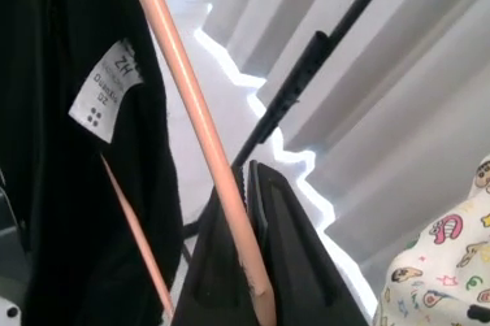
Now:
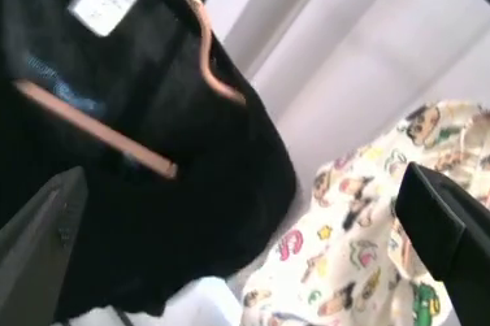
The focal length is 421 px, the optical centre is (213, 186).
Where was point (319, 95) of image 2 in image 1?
[487, 81]
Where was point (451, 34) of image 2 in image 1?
out of view
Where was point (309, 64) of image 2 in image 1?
[481, 46]
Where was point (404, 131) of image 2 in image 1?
out of view
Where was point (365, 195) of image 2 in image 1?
out of view
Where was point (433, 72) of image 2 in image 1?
out of view
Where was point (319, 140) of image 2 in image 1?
[479, 131]
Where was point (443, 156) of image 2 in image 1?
out of view
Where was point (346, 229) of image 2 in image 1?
out of view
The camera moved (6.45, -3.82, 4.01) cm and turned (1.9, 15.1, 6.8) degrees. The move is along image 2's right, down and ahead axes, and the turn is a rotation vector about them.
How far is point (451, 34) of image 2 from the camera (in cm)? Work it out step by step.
Match in image 1: out of view, so can't triangulate
Depth by eye: about 81.5 cm
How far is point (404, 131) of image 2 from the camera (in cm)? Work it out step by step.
Match in image 1: out of view, so can't triangulate
Depth by eye: about 59.9 cm
